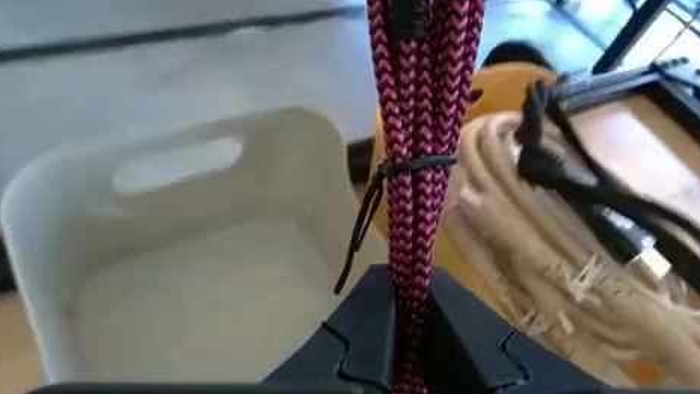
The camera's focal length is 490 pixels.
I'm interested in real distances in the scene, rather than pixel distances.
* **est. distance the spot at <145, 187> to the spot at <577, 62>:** 2.39 m
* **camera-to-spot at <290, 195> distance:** 0.26 m
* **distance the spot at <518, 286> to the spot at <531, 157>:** 0.05 m
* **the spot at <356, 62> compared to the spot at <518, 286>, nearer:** the spot at <518, 286>
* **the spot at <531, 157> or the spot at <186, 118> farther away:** the spot at <186, 118>
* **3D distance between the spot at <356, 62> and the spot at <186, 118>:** 0.69 m
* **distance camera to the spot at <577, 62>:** 2.22 m
